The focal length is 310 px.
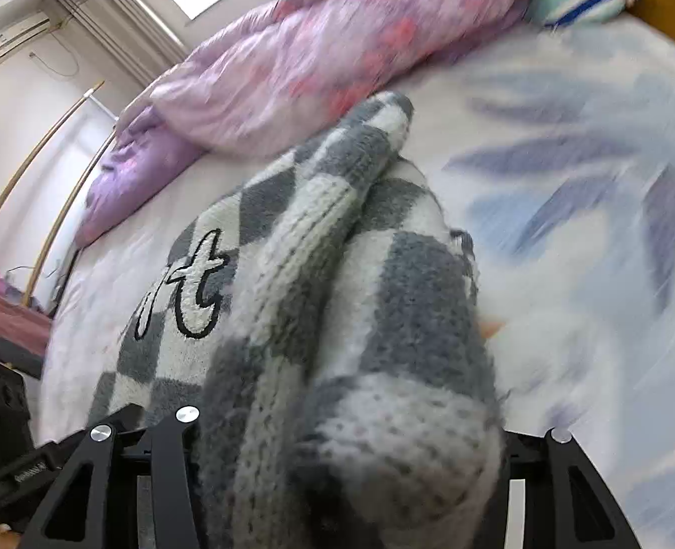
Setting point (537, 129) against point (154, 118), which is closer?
point (537, 129)

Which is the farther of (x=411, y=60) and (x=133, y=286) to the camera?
(x=133, y=286)

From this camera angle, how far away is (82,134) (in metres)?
1.83

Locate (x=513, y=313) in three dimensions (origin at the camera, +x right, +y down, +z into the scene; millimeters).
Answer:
(145, 32, 224)

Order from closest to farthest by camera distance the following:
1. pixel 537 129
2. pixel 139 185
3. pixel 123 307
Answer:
pixel 537 129 < pixel 123 307 < pixel 139 185

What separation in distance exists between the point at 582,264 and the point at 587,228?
4.1 centimetres

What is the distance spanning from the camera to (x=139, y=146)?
33.25 inches

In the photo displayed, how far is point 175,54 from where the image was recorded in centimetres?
212.6

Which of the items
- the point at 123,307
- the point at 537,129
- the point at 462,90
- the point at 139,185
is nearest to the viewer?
the point at 537,129

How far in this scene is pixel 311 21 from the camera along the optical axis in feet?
1.54

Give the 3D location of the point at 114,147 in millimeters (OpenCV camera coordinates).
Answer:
(-1068, -624, 1105)

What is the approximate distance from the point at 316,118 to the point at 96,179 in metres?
1.10

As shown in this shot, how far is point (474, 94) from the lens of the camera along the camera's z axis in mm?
366

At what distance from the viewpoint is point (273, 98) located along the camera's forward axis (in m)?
0.48

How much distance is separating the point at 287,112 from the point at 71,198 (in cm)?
194.6

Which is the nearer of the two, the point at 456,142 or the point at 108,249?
the point at 456,142

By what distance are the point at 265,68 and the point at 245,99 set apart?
0.08 m

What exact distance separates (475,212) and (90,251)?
1220mm

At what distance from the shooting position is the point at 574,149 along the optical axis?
0.835ft

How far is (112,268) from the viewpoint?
2.207ft

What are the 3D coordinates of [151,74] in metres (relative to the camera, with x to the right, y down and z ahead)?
(-1.884, -2.067, 2.237)

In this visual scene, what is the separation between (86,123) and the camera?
187.7 centimetres
